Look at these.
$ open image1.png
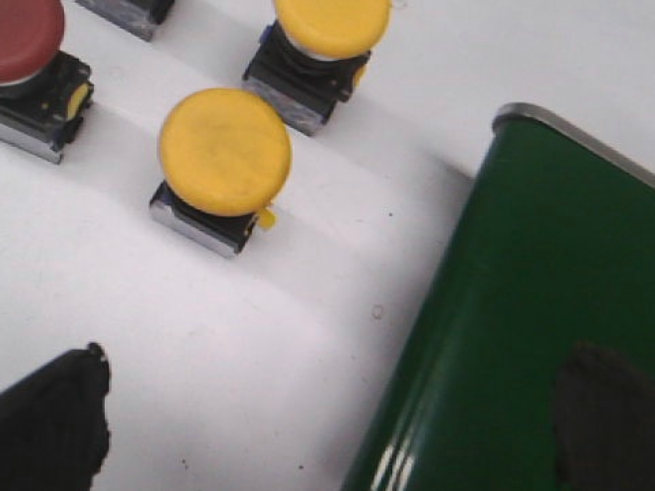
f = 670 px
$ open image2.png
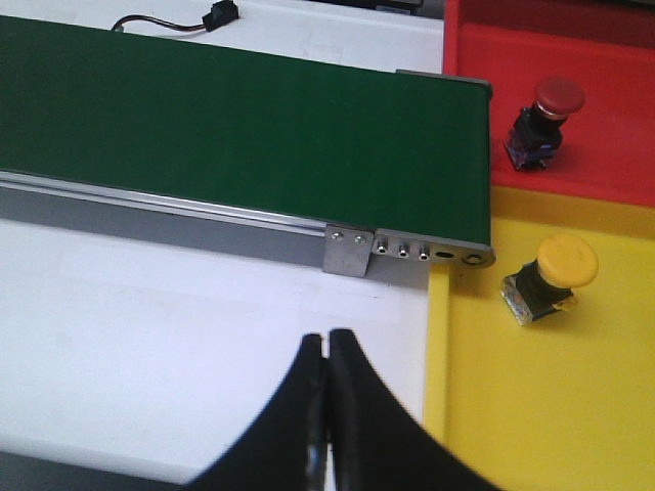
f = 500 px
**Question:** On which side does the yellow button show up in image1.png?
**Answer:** left

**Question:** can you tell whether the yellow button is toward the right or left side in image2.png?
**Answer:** right

